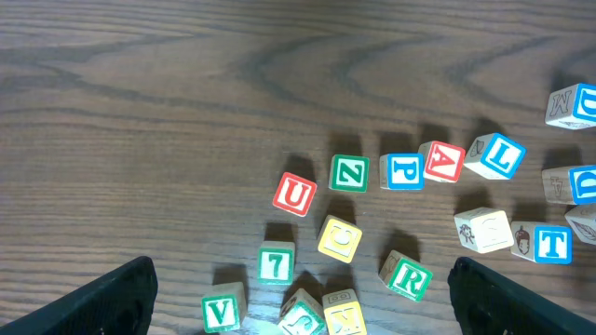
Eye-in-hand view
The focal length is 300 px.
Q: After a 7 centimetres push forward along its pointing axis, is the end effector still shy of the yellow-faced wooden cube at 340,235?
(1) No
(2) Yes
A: (2)
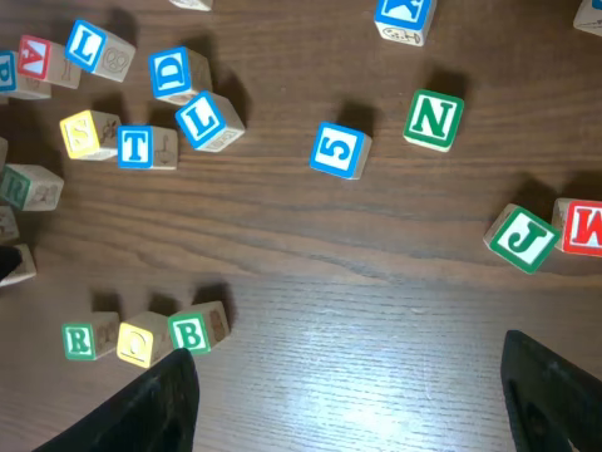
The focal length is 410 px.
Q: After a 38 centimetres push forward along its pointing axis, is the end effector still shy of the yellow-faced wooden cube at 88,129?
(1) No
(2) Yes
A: (1)
